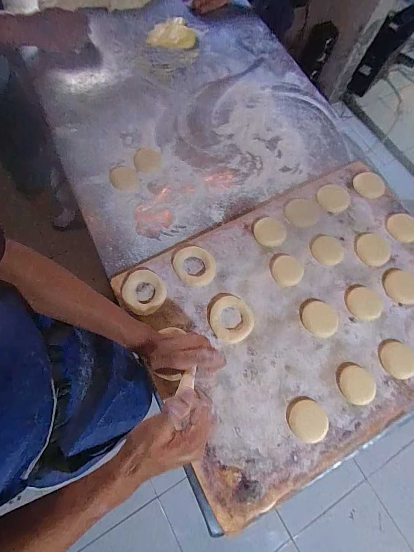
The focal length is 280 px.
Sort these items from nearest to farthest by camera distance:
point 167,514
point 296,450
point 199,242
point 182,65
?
point 296,450 → point 199,242 → point 182,65 → point 167,514

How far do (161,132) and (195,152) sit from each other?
98mm

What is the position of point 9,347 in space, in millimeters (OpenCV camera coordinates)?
(-216, 77, 305)

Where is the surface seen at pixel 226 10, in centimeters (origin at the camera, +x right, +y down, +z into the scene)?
(5.9, -81.1, 84.1)

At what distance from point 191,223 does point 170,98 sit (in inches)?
13.98

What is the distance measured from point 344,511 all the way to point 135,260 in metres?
1.381

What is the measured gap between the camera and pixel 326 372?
497 mm

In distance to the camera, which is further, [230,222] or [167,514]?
[167,514]

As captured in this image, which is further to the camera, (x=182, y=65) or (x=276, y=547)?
(x=276, y=547)

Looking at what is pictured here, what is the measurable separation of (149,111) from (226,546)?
61.58 inches

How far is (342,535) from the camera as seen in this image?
1.198 meters

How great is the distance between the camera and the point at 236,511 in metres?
0.421

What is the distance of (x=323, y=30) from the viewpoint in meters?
1.605

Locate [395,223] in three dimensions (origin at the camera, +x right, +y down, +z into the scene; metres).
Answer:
(0.384, -0.109, 0.595)

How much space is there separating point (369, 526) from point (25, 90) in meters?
1.990

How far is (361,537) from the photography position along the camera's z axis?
3.929ft

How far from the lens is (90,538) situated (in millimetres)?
1143

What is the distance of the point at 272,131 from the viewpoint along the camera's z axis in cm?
66.7

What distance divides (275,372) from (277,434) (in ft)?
0.299

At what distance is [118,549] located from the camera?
113.3 cm

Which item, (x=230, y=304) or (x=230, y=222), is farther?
(x=230, y=222)

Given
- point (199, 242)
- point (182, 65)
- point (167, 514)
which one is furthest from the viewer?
point (167, 514)

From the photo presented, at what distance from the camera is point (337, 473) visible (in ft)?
4.178
